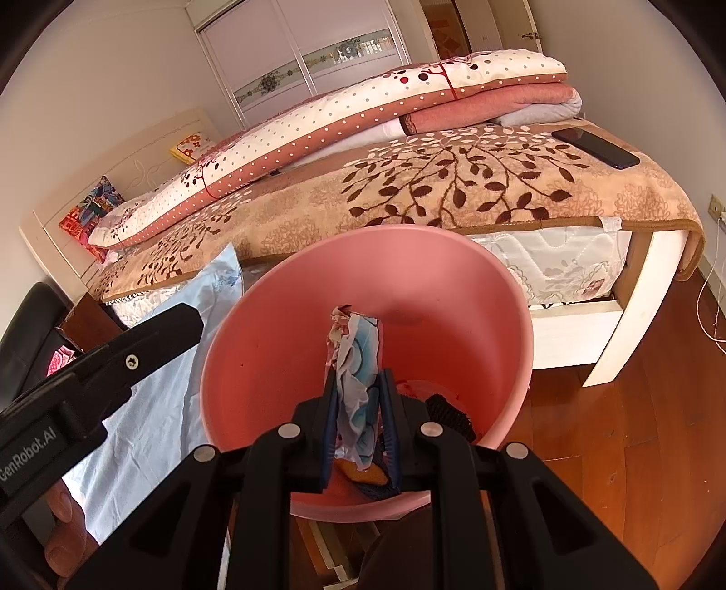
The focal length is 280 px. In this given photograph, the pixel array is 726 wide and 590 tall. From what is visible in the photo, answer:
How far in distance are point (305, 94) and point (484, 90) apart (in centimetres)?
234.0

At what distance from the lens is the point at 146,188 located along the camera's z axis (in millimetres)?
1251

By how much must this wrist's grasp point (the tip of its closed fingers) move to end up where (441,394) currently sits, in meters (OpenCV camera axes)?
(0.097, 0.069, 0.191)

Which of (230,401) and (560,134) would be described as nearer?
(230,401)

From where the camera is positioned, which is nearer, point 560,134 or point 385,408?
point 385,408

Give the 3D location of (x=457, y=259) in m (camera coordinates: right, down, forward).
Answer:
(0.073, -0.037, 0.200)

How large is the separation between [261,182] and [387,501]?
2.154 ft

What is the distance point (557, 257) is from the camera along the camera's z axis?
301 millimetres

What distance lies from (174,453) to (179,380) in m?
0.086

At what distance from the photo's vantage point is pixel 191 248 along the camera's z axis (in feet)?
1.590

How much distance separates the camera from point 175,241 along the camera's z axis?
569 millimetres

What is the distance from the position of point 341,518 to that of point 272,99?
2.943 meters

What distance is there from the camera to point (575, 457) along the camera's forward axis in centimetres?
40.2

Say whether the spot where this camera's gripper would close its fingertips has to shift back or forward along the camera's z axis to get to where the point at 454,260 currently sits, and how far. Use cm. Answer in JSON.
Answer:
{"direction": "forward", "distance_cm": 7.5}

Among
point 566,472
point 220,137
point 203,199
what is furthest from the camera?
point 220,137

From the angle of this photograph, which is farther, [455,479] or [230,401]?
[230,401]

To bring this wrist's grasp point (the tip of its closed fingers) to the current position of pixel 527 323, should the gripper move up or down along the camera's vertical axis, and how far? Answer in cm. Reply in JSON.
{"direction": "up", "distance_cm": 2.9}

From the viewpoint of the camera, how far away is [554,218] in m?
0.251

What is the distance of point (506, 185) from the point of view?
0.897ft

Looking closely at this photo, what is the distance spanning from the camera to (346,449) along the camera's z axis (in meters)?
0.105

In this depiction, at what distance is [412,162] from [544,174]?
0.185m

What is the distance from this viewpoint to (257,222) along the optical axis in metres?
0.418

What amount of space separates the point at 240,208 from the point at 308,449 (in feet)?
1.781

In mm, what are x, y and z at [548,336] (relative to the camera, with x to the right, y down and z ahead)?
(326, 49, 407)

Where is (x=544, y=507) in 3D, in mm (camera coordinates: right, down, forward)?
(47, 51, 46)

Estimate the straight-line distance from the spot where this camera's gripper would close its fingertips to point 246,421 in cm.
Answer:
11.0

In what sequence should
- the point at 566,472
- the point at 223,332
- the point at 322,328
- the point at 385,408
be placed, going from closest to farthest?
the point at 385,408, the point at 223,332, the point at 322,328, the point at 566,472
